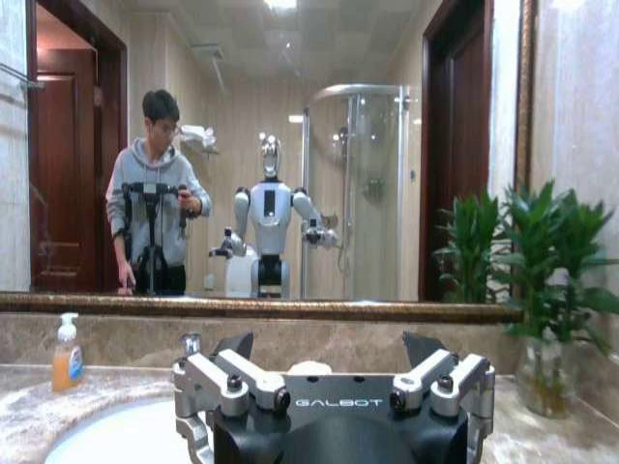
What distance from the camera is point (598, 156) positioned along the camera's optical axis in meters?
0.647

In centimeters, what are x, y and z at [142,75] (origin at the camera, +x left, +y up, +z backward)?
(109.8, 75.6, -200.3)

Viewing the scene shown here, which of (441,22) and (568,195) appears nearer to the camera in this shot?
(568,195)

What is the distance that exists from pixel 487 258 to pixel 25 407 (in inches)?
44.65

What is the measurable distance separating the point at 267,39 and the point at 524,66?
1961 mm

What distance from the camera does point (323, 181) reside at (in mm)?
2767

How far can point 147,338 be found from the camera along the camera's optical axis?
820 millimetres

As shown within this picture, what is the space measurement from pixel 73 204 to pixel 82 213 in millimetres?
65

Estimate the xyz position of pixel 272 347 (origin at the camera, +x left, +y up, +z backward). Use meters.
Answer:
(0.105, -0.225, -0.807)

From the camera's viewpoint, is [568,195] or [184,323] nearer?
[568,195]

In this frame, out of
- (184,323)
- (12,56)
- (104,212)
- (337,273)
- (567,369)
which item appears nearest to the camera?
(567,369)

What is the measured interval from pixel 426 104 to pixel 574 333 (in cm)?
125.8

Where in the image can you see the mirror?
[319,145]

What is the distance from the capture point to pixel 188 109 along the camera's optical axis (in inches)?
88.85

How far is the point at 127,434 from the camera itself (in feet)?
2.246

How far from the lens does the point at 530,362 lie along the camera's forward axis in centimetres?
63.0

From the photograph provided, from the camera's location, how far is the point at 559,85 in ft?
2.442

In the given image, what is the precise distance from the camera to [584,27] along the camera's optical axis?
0.688 meters
